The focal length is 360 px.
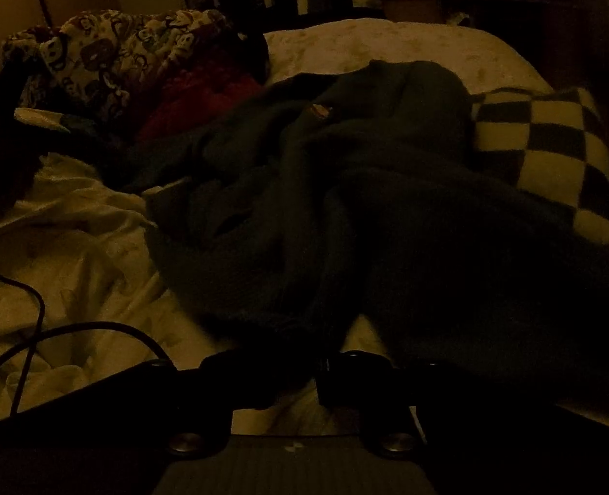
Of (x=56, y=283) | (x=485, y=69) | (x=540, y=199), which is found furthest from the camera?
(x=485, y=69)

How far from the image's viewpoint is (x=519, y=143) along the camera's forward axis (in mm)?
231

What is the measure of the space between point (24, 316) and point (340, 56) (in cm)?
82.4

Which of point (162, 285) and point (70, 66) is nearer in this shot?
point (162, 285)

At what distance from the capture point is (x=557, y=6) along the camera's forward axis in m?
1.12

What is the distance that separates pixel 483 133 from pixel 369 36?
0.72 m

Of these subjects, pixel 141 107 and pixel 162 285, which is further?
pixel 141 107

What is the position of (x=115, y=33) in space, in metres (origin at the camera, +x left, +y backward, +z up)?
(0.400, -0.591, 0.460)

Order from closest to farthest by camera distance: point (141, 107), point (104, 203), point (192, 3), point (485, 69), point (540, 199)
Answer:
point (540, 199) → point (104, 203) → point (485, 69) → point (141, 107) → point (192, 3)

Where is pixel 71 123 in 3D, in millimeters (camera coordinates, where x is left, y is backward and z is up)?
(432, -539, 233)

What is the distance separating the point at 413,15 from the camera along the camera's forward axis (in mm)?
1447

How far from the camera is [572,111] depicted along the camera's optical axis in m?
0.23

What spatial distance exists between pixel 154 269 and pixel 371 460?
323 mm

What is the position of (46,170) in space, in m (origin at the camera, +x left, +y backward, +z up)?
(0.365, -0.408, 0.111)

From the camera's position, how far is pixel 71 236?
13.38 inches

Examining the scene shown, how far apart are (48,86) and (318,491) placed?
0.79 m

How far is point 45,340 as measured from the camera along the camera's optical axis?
0.787 feet

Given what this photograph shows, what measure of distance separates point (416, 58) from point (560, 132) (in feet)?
1.72

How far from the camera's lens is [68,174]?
43.6 centimetres

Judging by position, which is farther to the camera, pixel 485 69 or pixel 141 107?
pixel 141 107

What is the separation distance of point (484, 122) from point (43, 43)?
2.433ft

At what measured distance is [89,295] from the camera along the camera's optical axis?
0.29 m

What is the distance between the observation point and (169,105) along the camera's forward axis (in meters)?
0.65
